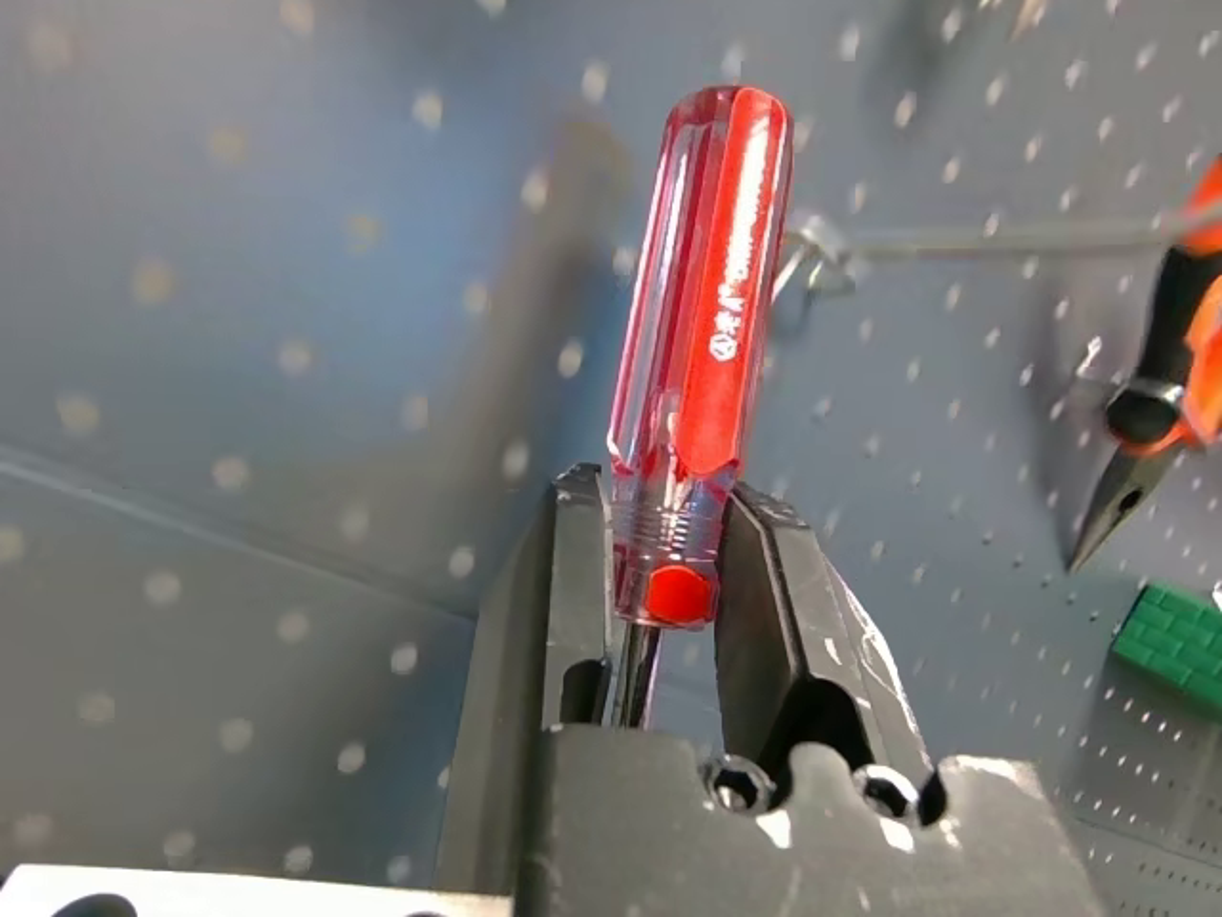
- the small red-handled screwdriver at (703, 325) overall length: 10.6 cm
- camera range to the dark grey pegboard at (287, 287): 14.4 cm
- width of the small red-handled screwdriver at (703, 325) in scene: 3.2 cm
